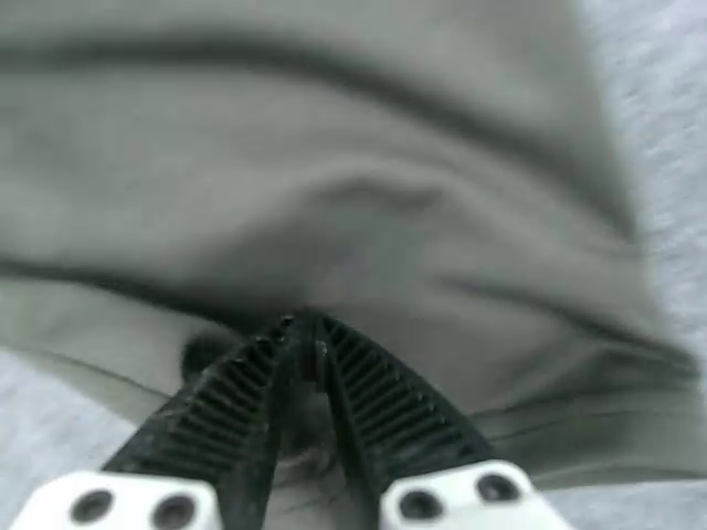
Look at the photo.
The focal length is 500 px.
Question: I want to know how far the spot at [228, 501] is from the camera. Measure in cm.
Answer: 7.7 cm

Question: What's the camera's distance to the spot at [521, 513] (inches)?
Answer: 2.8 in

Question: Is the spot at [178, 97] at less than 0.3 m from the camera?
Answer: yes

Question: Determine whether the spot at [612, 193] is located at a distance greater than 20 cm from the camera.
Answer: no

